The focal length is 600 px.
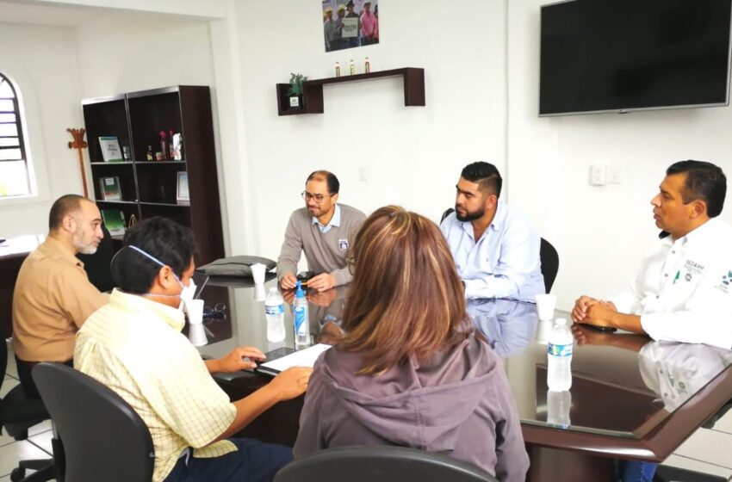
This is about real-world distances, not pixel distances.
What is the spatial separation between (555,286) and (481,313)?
1.58 m

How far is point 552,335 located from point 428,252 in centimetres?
64

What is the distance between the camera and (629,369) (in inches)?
63.1

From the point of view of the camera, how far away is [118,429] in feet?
4.27

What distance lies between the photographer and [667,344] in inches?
70.2

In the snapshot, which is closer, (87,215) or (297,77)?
(87,215)

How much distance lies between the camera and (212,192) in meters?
5.39

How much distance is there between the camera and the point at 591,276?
343 centimetres

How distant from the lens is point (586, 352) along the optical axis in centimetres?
174

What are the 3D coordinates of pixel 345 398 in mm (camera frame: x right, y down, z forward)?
(-35, 274, 1040)

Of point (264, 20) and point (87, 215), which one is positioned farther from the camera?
point (264, 20)

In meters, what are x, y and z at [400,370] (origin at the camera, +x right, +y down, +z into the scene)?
(0.06, 0.23, 1.05)

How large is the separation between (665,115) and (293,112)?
262 centimetres

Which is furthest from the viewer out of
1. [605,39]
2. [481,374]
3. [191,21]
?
[191,21]

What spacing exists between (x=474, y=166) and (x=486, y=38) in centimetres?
134

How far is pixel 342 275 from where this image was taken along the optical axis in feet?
8.87

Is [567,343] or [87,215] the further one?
[87,215]

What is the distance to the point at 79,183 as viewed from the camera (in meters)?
6.79

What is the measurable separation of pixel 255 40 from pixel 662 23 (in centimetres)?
318

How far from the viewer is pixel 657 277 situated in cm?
206

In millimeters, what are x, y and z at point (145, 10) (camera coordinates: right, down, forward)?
(-1657, -1735, 4520)

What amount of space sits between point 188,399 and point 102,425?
0.19 m

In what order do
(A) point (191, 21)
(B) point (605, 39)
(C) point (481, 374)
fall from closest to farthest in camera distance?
(C) point (481, 374)
(B) point (605, 39)
(A) point (191, 21)
